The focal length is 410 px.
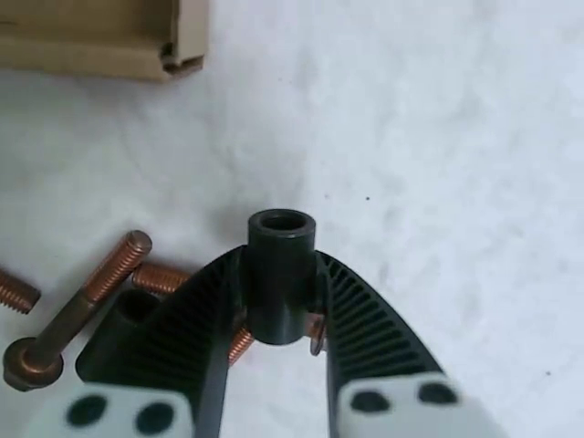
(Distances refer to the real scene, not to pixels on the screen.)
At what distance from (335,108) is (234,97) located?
3.0cm

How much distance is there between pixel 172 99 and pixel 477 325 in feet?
0.424

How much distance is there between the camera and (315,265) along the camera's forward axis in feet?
0.393

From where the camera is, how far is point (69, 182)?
133mm

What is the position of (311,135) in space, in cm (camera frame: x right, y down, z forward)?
(0.3, -2.6, 12.5)

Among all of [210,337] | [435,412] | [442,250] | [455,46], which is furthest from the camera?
[442,250]

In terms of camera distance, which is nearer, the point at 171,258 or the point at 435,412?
the point at 435,412

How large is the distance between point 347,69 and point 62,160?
0.304 ft

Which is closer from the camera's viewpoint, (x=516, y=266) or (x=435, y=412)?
(x=435, y=412)

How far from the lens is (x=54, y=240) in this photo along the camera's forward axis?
0.140 metres

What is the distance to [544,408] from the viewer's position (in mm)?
164

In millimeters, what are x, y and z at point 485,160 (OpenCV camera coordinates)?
(57, -18, 128)

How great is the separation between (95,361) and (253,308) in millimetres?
60

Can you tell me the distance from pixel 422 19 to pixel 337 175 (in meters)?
0.049

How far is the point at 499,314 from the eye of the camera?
0.486ft

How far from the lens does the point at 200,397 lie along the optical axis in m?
0.078

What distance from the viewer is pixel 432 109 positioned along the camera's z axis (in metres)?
0.122

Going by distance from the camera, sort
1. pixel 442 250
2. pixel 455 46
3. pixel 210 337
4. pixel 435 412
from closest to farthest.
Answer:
1. pixel 435 412
2. pixel 210 337
3. pixel 455 46
4. pixel 442 250

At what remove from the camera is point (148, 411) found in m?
0.073

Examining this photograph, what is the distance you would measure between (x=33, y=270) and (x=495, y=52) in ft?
0.541

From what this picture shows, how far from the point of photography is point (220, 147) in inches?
5.02

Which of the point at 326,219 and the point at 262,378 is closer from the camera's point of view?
the point at 326,219

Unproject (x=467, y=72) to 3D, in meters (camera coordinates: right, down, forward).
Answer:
(0.048, -0.042, 0.119)
